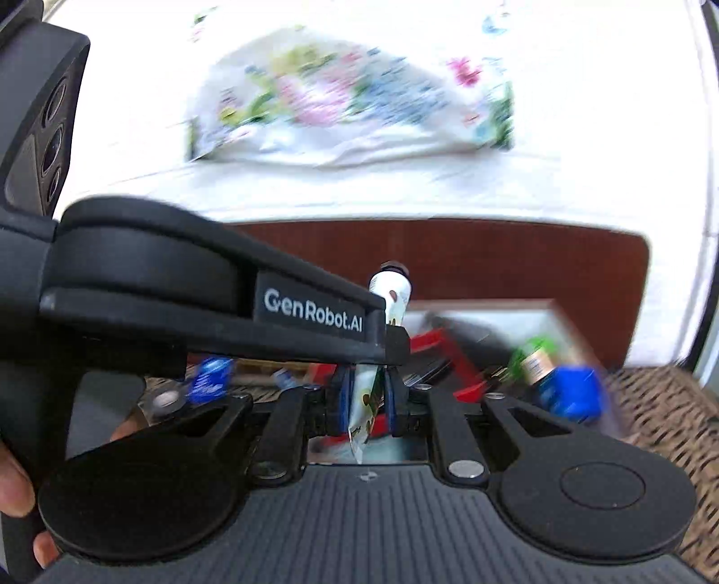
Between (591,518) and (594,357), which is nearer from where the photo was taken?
(591,518)

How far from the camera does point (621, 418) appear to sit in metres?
0.222

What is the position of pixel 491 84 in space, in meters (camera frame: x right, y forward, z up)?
(0.154, 0.343, 0.260)

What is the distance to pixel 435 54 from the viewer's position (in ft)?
1.047

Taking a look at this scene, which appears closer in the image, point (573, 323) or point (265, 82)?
point (265, 82)

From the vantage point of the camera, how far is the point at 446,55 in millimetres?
322

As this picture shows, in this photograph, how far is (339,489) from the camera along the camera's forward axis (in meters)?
0.052

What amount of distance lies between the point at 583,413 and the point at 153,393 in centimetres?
57.2

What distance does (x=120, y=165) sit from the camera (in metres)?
0.461

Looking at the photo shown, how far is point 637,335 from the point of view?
488 mm

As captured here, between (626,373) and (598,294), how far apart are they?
15.7cm

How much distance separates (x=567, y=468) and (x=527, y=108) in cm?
48.2

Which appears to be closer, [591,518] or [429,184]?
[591,518]

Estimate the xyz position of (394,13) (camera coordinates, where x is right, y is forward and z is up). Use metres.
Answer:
(0.033, 0.311, 0.346)

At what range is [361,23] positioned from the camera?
1.016ft

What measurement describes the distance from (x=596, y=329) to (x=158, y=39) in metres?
0.879

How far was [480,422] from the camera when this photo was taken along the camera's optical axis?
0.268 feet

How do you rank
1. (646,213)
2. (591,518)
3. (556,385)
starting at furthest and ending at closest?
(646,213) > (556,385) > (591,518)

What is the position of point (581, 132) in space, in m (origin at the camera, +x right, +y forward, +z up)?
(0.317, 0.384, 0.237)

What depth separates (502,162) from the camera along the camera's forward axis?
1.371 feet

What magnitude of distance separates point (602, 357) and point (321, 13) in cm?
67.6

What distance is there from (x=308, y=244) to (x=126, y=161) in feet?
1.288

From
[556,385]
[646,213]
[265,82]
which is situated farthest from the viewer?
[646,213]
